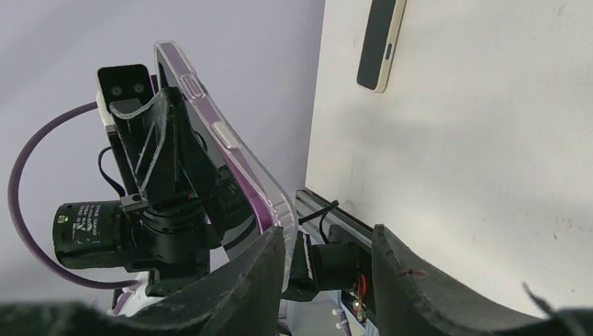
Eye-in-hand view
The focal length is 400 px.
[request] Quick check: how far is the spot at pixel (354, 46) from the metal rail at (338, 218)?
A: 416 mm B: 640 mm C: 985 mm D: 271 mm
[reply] D
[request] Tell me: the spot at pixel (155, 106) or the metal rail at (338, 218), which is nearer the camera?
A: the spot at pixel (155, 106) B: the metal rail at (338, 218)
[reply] A
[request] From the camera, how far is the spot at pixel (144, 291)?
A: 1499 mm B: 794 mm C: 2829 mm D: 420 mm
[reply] D
